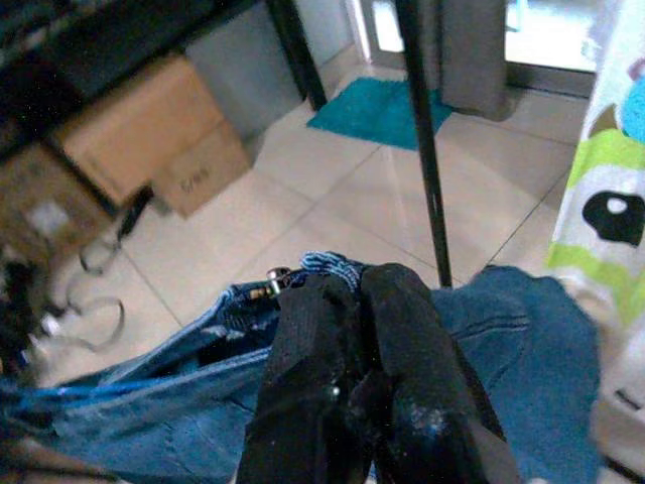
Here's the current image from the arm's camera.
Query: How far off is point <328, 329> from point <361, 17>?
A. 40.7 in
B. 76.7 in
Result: B
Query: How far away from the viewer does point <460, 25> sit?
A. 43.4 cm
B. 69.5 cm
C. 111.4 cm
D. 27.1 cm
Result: C
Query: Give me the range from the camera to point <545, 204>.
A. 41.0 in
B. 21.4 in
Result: A
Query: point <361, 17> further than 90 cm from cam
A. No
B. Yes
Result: B
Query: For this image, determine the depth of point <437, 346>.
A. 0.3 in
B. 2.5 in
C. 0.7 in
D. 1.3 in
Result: B
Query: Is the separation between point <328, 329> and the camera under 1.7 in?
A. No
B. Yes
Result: A
